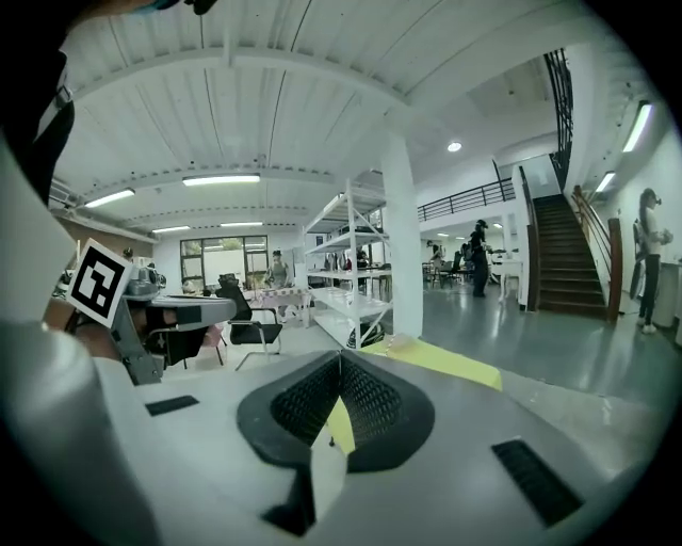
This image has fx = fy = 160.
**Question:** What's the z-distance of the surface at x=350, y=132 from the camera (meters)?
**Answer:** 1.749

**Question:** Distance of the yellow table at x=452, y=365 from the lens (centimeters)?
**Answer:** 59.4

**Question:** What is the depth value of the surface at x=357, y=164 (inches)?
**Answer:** 83.3

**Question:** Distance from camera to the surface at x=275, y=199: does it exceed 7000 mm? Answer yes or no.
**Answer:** no

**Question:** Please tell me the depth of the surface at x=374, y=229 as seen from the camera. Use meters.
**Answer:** 1.646

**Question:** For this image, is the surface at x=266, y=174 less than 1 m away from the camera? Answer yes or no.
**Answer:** no

